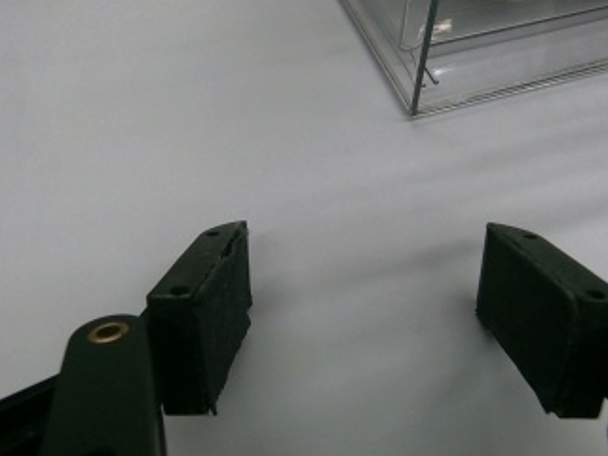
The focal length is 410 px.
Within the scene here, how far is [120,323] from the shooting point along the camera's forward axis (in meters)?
0.074

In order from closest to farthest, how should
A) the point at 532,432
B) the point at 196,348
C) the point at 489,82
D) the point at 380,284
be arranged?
the point at 196,348, the point at 532,432, the point at 380,284, the point at 489,82

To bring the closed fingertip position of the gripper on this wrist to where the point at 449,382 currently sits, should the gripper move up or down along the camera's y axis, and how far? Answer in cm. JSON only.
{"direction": "down", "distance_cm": 3.9}

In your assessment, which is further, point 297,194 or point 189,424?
point 297,194

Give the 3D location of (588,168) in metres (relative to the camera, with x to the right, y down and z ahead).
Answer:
(0.133, -0.028, 0.185)

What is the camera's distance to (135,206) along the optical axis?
18.0cm

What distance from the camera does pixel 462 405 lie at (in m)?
0.116

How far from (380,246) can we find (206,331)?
0.099 m

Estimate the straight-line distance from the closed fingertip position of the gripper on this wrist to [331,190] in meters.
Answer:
0.071

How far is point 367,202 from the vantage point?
6.94 inches

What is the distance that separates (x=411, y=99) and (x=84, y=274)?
0.554 ft

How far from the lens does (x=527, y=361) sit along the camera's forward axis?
0.088 m

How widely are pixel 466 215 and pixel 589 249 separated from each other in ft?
0.168

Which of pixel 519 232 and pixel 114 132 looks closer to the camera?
pixel 519 232

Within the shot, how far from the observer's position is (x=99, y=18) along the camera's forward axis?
9.81 inches

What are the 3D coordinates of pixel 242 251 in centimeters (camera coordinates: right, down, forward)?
(-1.8, 0.7, 12.1)

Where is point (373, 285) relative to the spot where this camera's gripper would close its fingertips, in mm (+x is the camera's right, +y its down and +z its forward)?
(11, 14, 41)

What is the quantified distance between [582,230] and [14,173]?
0.250 meters

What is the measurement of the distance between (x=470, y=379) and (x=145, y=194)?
147 mm

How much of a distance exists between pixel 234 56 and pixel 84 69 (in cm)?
8.0

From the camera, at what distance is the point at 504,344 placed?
103mm

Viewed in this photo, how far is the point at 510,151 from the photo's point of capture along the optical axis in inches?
7.56

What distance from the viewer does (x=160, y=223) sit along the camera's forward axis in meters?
0.175

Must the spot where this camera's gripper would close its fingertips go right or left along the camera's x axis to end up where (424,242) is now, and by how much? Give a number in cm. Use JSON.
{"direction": "right", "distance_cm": 3.4}

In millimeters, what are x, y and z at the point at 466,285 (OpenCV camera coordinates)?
(63, 22, 155)

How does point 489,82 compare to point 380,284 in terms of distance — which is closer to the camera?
point 380,284

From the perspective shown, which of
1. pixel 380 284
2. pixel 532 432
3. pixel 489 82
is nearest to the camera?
pixel 532 432
